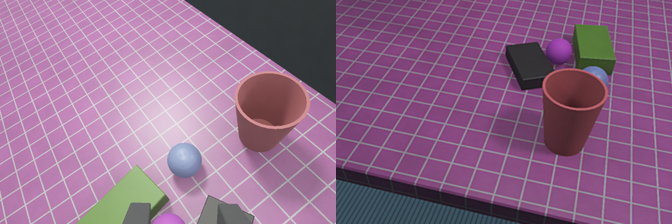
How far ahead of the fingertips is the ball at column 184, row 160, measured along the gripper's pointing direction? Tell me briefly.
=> Still 16.6 cm.
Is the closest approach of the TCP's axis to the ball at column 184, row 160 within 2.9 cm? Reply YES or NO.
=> NO
